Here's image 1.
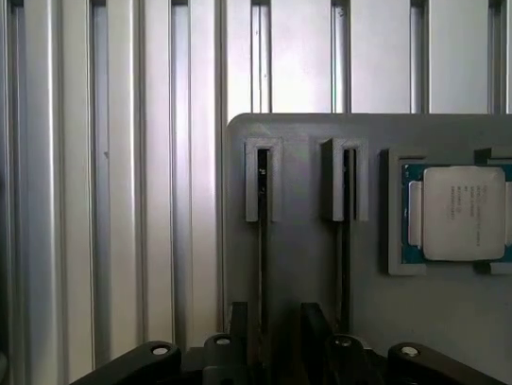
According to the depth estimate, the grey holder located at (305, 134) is 17.8 cm from the camera.
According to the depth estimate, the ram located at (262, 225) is 17.4 cm from the camera.
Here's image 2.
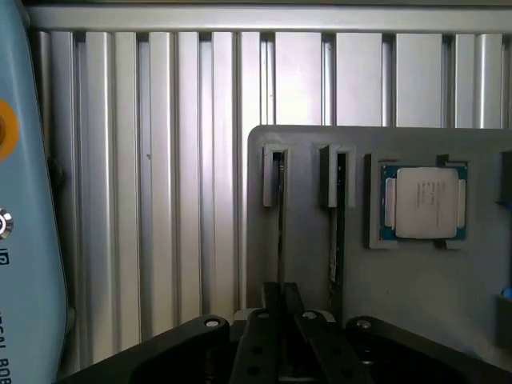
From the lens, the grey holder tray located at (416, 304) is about 19.7 cm away.
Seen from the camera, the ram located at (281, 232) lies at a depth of 19.5 cm.
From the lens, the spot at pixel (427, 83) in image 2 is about 20.4 cm away.
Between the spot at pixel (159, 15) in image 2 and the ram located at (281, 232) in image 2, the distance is 15.9 cm.
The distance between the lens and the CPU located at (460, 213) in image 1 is 16.7 cm.
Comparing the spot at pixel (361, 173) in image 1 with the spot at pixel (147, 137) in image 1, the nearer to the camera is the spot at pixel (361, 173) in image 1.
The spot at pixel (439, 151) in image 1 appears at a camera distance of 18.0 cm.
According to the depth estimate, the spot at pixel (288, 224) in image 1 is 17.7 cm from the camera.
